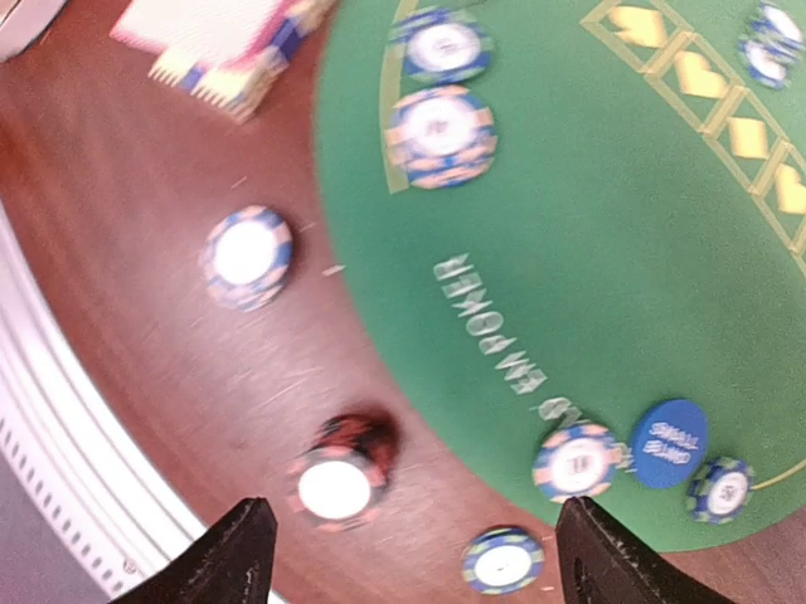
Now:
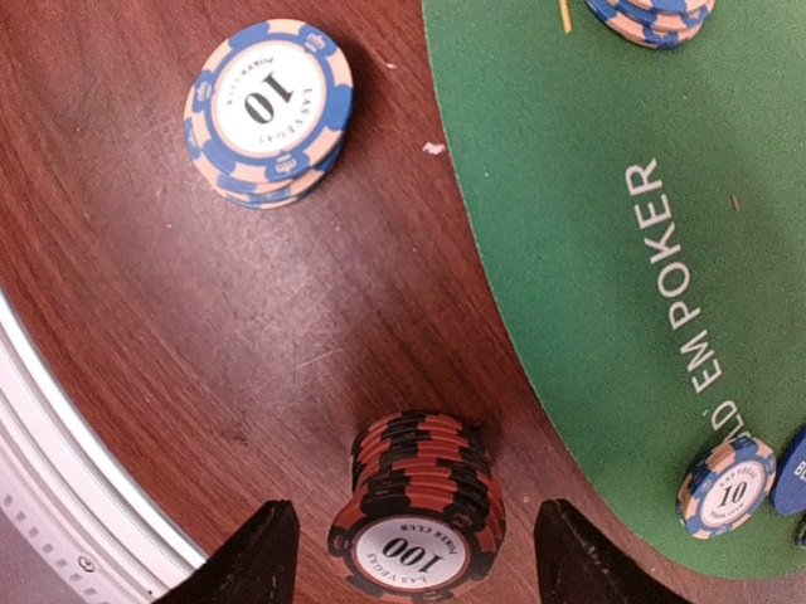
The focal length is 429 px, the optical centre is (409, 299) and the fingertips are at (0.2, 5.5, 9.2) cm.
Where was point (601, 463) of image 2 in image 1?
[468, 448]
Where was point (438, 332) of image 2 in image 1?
[349, 369]
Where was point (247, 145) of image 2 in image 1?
[236, 278]
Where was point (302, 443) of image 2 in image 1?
[280, 444]
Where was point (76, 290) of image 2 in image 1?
[136, 362]
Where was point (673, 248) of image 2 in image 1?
[486, 302]
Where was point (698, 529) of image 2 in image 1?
[555, 494]
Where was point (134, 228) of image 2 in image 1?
[174, 324]
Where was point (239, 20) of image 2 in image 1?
[228, 204]
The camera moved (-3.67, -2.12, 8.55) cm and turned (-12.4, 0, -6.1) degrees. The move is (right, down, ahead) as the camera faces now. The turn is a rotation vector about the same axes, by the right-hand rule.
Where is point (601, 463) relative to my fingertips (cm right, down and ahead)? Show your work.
In image 1: (468, 448)
Lens distortion: too large to triangulate
Estimated depth ≈ 11.4 cm
Right of the camera ≈ 5.8 cm
Down from the camera ≈ 5.0 cm
From the fingertips = (right, down, depth) - fingertips = (5.8, 5.0, 11.4) - (0.2, 5.5, 9.2) = (5.6, -0.5, 2.2) cm
Would the fingertips close on that exact spot? no
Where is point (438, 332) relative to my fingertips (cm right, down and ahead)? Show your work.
In image 1: (349, 369)
Lens distortion: small
Corrected for the turn = (349, 369) rotated by (12.4, 0, 6.1) degrees = (347, 269)
Disparity in x = 347 - 438 = -91 px
Pixels from centre = 347 - 409 = -62 px
Depth = (focal length * move right - pixels from centre * move ahead) / disparity = (429 * (-3.67) - (-62) * 8.55) / (-91) = (-1574.43 - (-530.1)) / (-91) = -1044.33 / (-91) = 11.5 cm
Right of the camera = (x - centre x) * depth / focal length = (438 - 409) * 11.5 / 429 = 0.8 cm
Down from the camera = (y - centre y) * depth / focal length = (332 - 299) * 11.5 / 429 = 0.9 cm
From the fingertips = (right, down, depth) - fingertips = (0.8, 0.9, 11.5) - (0.2, 5.5, 9.2) = (0.6, -4.6, 2.3) cm
Would the fingertips close on that exact spot? no
